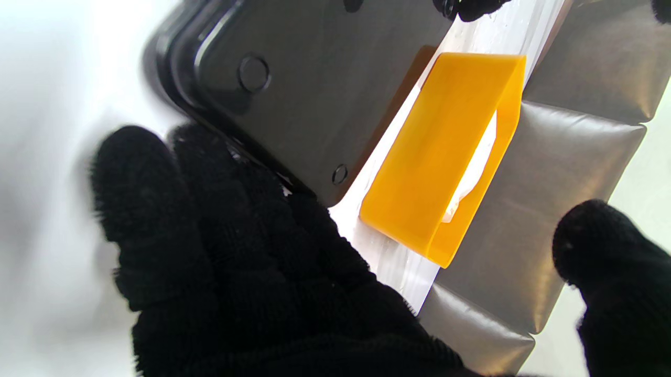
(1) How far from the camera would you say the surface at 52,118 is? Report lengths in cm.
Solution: Estimated at 7.8 cm.
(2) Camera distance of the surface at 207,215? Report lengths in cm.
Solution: The depth is 9.0 cm.
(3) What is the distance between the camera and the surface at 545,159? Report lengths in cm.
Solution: I'd say 50.7 cm.
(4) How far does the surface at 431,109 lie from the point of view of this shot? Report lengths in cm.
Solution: The camera is 21.6 cm from the surface at 431,109.
